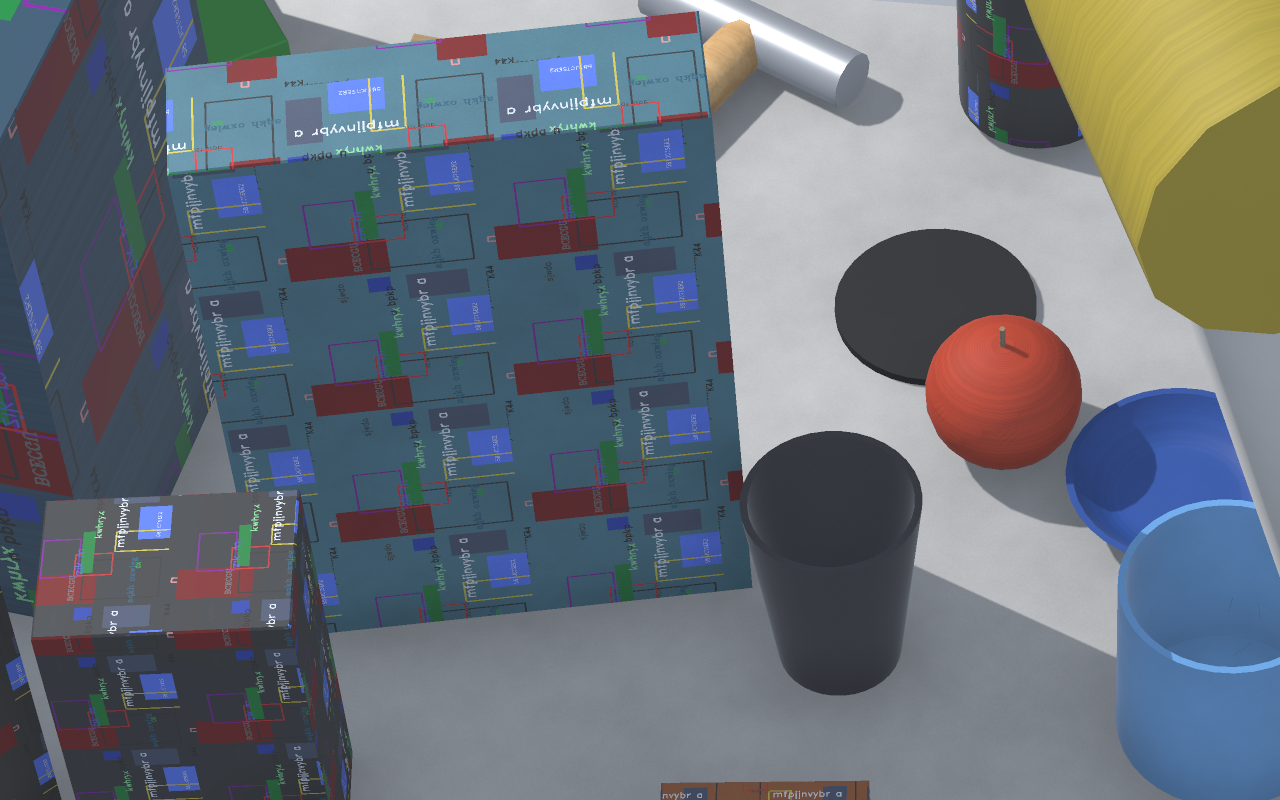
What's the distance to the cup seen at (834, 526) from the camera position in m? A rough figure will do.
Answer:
approximately 1.9 m
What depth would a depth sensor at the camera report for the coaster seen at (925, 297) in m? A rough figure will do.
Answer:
approximately 2.0 m
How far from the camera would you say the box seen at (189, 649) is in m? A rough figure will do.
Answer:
approximately 1.7 m
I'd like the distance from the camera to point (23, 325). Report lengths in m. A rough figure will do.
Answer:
approximately 1.8 m
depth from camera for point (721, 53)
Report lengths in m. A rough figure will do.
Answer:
approximately 2.1 m
